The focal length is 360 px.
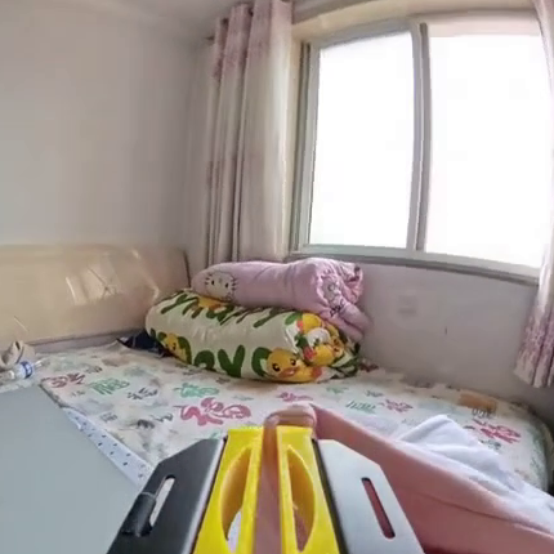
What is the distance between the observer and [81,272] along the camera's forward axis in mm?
2929

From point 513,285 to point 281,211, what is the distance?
1.860 metres

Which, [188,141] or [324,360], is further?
[188,141]

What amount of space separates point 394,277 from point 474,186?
896 millimetres

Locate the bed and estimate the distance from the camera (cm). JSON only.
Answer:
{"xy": [184, 409], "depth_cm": 138.0}

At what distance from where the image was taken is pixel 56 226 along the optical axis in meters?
2.817

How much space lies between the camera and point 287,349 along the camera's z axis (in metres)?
1.886

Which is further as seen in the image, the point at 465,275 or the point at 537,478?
the point at 465,275

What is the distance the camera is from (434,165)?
261.8cm

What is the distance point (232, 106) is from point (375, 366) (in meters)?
2.525

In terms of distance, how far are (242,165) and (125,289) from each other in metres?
1.506

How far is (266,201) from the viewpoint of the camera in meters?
3.057

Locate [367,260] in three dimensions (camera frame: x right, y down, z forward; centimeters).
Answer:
(65.5, -13.8, 266.2)

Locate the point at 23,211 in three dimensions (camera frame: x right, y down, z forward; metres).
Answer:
(-2.003, -0.701, 2.607)

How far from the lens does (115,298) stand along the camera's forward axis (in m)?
3.130

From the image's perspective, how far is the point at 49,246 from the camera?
2.762 metres

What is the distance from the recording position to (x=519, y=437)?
4.275ft

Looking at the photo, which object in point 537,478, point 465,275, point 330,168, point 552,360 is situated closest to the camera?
point 537,478
